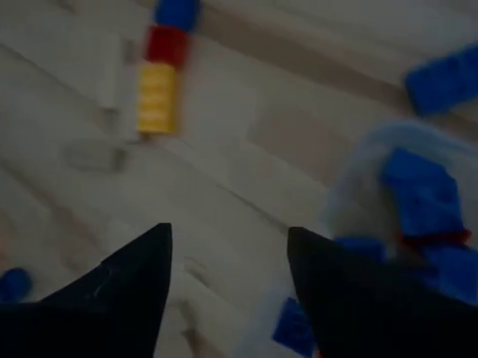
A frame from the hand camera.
Which direction, left or right in the image, do you nudge the red block at [167, 44] to move it farther from the larger blue block at [475, 71]?
left
With a horizontal ruler's zero at the left edge of the photo, which has the larger reading, the larger blue block at [475, 71] or the red block at [167, 44]?
the larger blue block
Suppose someone rolled the small blue block at [294, 333] directly at the yellow brick at [158, 86]. Would it head toward the left or right of the photo?
left
If the camera image were flipped horizontally, on which side of the yellow brick at [158, 86] would the small blue block at [294, 333] appear, left or right?
left
